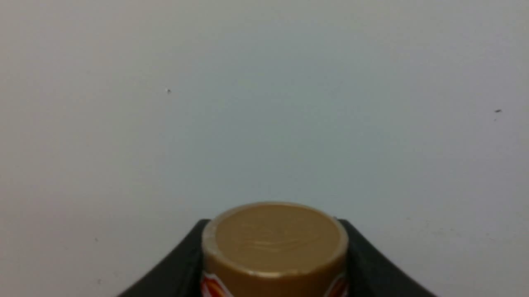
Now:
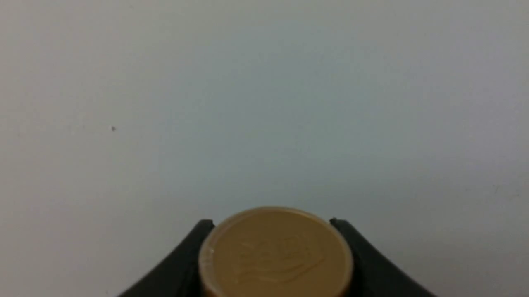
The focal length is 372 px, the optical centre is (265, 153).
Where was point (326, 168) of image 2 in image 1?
[295, 174]
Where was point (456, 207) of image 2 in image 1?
[376, 229]
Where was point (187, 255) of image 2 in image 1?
on the gripper
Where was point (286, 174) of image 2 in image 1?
[264, 171]
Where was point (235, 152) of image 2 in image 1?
[233, 143]
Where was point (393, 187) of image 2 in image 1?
[338, 201]
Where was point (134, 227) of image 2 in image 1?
[122, 188]
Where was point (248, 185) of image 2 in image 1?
[233, 173]
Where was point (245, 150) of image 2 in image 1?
[241, 144]
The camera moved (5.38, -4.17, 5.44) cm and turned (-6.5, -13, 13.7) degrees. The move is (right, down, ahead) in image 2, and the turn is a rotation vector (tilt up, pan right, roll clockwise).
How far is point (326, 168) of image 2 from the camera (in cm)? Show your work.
Match in image 1: (295, 174)
Lens distortion: small
Without the rotation = (295, 174) rotated by (6.5, 13, -13.7) degrees = (382, 113)
Shift in x = 382 - 326 = 56 px
Pixels from centre = 382 - 265 = 117 px
Depth = (focal length * move right - pixels from centre * move ahead) / shift = (372 * 5.38 - 117 * 5.44) / 56 = (2001.36 - 636.48) / 56 = 1364.88 / 56 = 24.4 cm
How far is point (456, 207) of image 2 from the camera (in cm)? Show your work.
Match in image 1: (376, 229)
Lens distortion: small
Without the rotation = (376, 229) rotated by (6.5, 13, -13.7) degrees = (485, 150)
Shift in y = 150 - 207 = -57 px
Pixels from centre = 150 - 153 = -3 px
Depth = (focal length * move down - pixels from centre * move ahead) / shift = (372 * (-4.17) - (-3) * 5.44) / (-57) = (-1551.24 - (-16.32)) / (-57) = -1534.92 / (-57) = 26.9 cm
